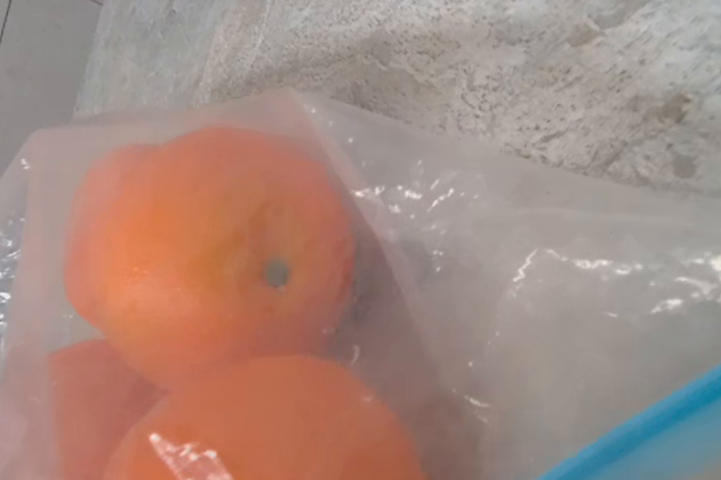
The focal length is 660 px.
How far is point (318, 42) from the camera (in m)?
0.275
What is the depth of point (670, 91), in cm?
15.7
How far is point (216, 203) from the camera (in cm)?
16.7
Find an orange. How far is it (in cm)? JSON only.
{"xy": [212, 228], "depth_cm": 16.5}
